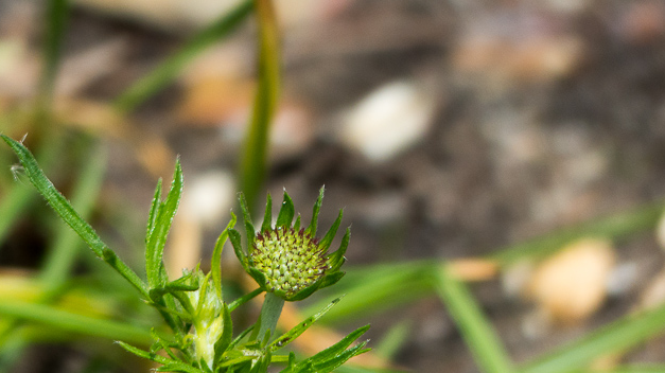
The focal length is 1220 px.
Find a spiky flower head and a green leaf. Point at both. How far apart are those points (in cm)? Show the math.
Spiky flower head: at (290, 251), depth: about 15.9 cm
Green leaf: at (72, 215), depth: about 16.2 cm
Gap across the image: about 2.9 cm
Depth gap = 16.2 - 15.9 = 0.3 cm
Total distance = sqrt(gap across the image^2 + depth gap^2) = sqrt(2.9^2 + 0.3^2) = 2.9 cm
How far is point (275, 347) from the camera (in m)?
0.163
